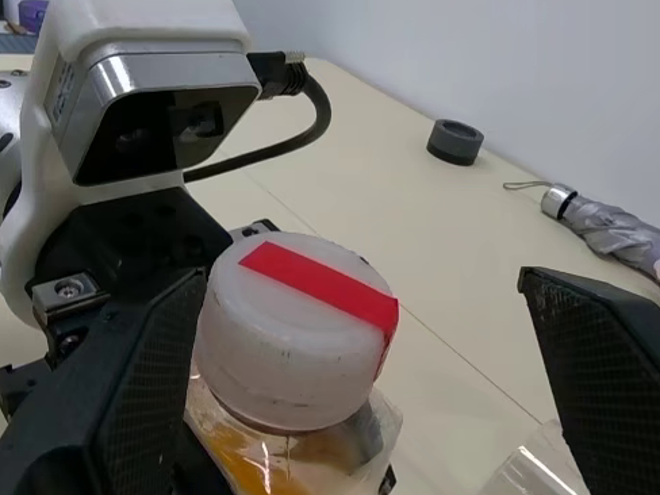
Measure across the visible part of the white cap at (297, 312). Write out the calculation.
Actual span ≈ 4.5 cm
Endpoints: (269, 426), (317, 238)
Span in pixels = sqrt((317 - 269)^2 + (426 - 238)^2) = 194 px
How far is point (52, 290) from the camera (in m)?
0.14
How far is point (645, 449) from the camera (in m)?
0.07
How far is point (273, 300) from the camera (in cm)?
11.1
